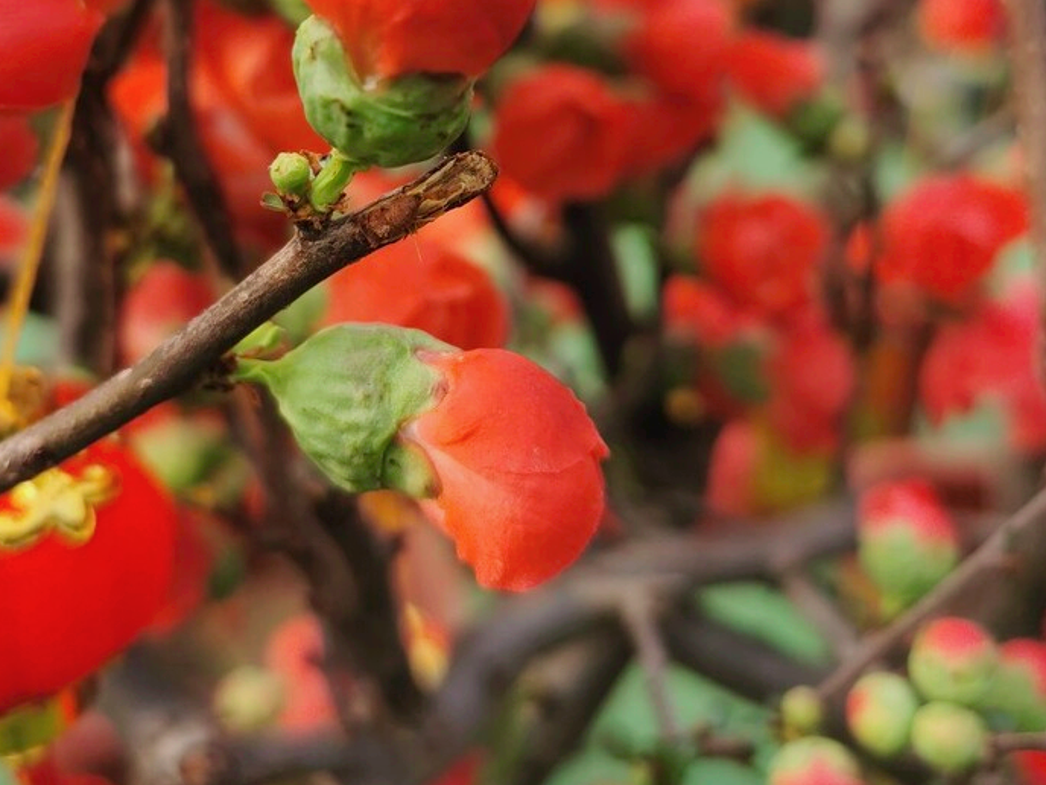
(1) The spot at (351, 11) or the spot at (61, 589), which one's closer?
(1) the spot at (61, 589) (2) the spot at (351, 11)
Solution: (2) the spot at (351, 11)
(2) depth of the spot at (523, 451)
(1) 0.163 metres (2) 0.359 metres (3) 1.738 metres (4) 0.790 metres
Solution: (1) 0.163 metres
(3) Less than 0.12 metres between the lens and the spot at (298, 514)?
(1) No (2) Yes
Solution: (1) No
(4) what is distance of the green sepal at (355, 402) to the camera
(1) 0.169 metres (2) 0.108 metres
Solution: (1) 0.169 metres
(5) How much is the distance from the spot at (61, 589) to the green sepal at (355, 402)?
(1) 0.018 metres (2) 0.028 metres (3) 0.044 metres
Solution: (3) 0.044 metres
